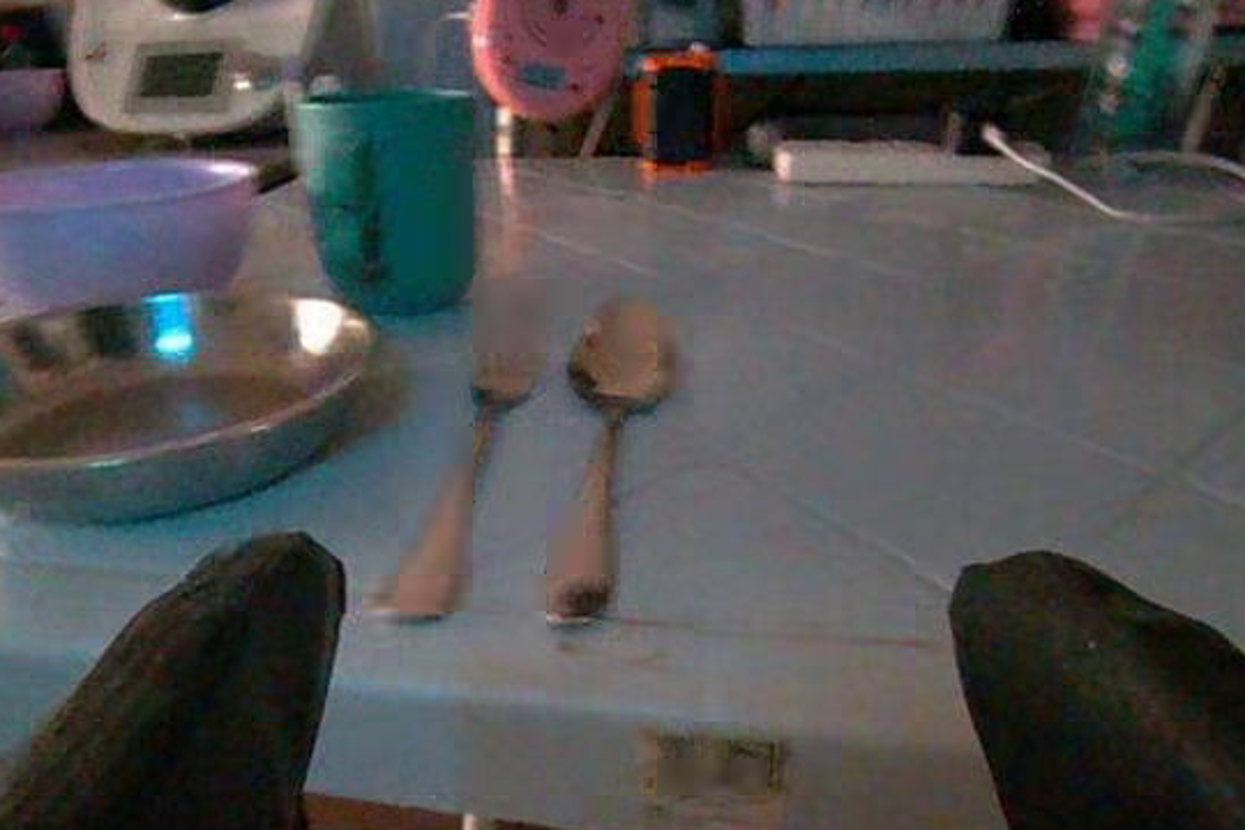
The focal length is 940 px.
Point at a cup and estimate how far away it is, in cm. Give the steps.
Position in the image: (386, 157)
Edge pixels: (310, 201), (473, 201)
Apparent span = 473 - 310 = 163 px
True span ~ 7.0 cm
Distance from the camera = focal length * true span / apparent span = 940 * 7.0 / 163 = 40.4 cm
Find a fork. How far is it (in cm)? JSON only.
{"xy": [432, 582], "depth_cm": 23.6}
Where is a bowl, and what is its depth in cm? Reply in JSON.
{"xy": [109, 231], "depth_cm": 37.2}
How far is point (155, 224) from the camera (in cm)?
37.8
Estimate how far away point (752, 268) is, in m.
0.493
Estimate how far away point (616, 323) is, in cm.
35.3
